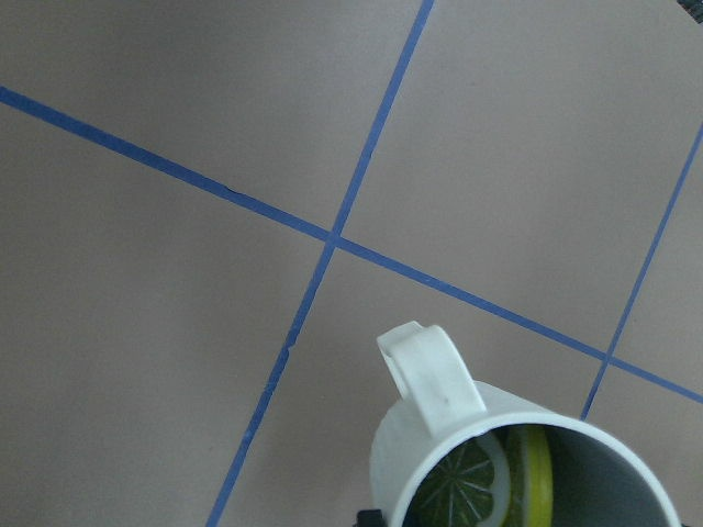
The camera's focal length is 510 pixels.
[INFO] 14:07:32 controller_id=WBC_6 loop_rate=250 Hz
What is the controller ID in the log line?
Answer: WBC_6
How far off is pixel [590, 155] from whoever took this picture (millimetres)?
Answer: 554 millimetres
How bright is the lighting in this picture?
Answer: Fairly dim
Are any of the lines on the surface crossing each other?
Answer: Yes, they cross
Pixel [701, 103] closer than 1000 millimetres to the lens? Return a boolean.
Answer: true
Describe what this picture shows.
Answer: A white mug with something partly yellow showing inside it is seen close up above a plain beige-grey surface crossed by blue lines.
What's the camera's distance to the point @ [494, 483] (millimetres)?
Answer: 201 millimetres
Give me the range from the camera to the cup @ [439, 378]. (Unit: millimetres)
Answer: 174 millimetres
